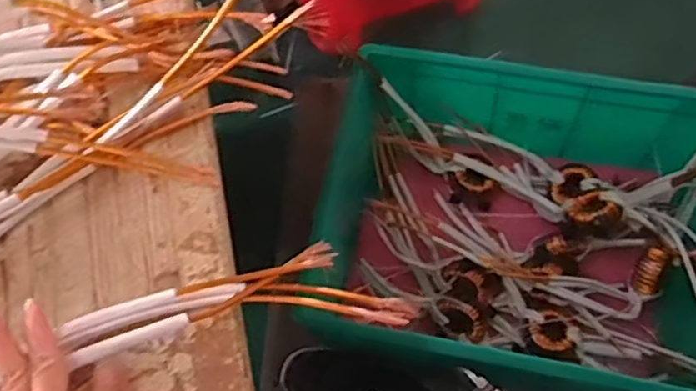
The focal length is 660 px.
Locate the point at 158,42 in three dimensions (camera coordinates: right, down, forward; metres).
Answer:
(-0.142, -0.115, 0.513)

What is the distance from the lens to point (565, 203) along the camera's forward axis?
0.949 metres

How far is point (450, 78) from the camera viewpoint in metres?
0.945

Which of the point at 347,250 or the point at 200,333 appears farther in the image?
the point at 347,250

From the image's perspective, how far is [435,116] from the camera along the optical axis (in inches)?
40.49

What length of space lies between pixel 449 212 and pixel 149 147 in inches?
24.28

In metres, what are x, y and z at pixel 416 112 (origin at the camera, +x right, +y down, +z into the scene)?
(0.105, -0.126, 1.022)

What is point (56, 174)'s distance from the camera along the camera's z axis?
46.2cm

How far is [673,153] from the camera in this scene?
903 millimetres

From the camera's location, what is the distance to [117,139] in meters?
0.497

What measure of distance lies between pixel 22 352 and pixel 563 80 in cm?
73.5

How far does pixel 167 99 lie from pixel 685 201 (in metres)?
0.711

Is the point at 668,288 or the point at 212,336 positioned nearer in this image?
the point at 212,336

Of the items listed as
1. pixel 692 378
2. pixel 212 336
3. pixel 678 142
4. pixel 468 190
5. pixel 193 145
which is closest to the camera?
pixel 212 336

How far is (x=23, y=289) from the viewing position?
0.471 meters

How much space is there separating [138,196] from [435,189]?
0.631 metres

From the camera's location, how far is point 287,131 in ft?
3.920

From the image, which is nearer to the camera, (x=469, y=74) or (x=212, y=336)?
(x=212, y=336)

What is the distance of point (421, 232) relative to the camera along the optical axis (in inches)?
39.54

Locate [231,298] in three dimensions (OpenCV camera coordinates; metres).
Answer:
(-0.078, 0.069, 0.447)

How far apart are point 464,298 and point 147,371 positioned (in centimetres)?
57.5

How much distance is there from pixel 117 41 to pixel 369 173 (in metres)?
0.556

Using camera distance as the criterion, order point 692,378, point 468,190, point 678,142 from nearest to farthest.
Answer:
point 692,378, point 678,142, point 468,190
